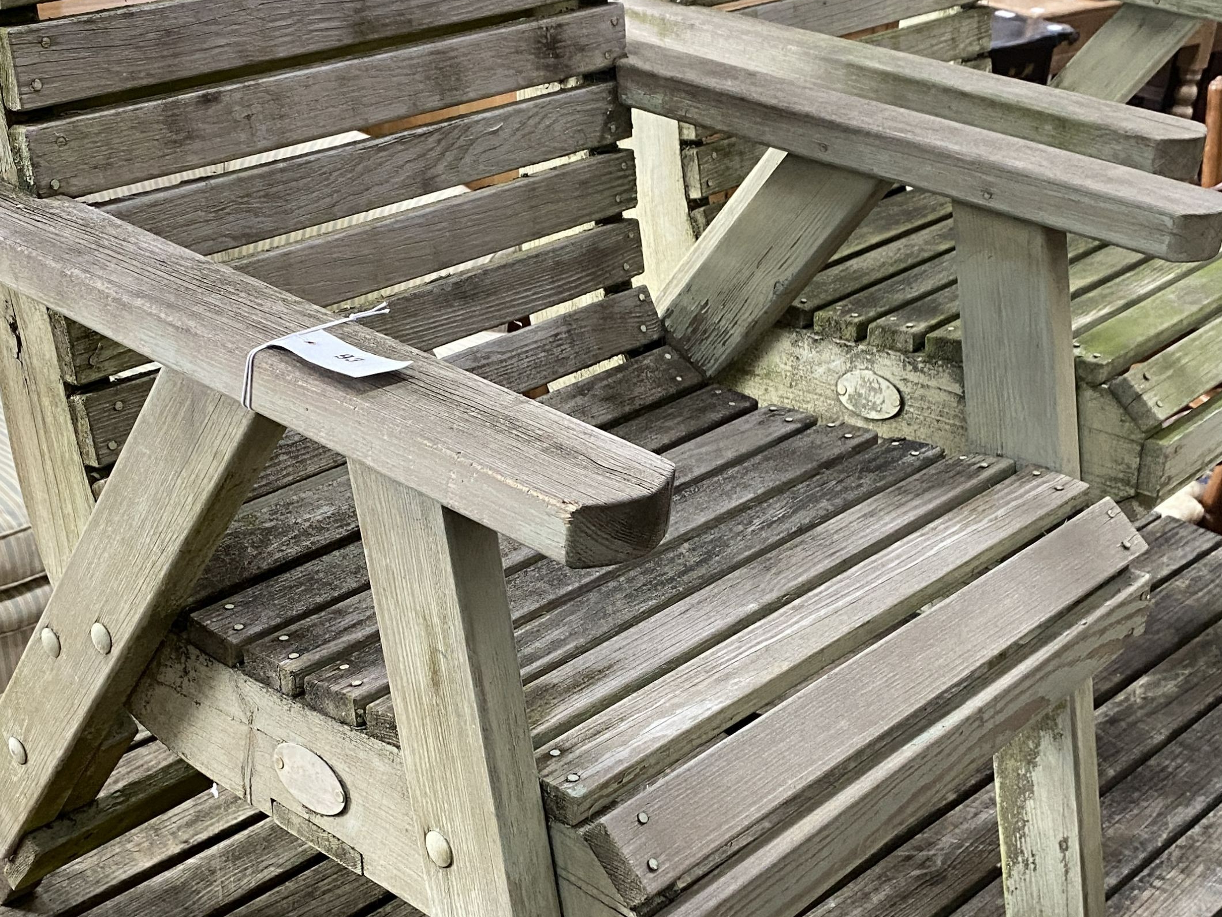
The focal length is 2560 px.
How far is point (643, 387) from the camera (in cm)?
190.0
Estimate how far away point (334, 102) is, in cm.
179.4
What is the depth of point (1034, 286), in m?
1.68
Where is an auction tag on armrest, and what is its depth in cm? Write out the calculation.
Position in the image: (328, 353)
Opposite edges: (248, 360), (405, 358)
Size in the image = √((405 − 248)² + (360 − 358)²) = 157 px
Real size ≈ 8.1 cm
Depth = focal length × real size / size in the image = 2560 × 8.1 / 157 = 132.1 cm
